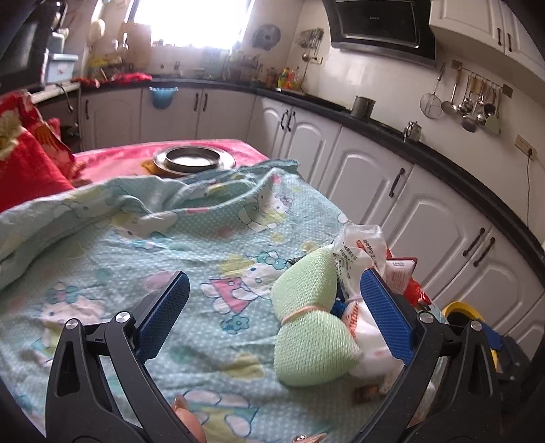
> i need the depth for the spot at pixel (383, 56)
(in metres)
About 1.016 m.
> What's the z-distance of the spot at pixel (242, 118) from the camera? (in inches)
The depth is 57.8 in.
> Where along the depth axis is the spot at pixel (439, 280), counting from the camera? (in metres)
That's 0.603 m.
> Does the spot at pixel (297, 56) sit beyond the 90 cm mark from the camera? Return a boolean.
true
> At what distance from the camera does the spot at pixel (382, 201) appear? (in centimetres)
About 80.0 cm.
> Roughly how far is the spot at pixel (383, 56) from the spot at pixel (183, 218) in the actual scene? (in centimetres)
That's roughly 166.2 cm.
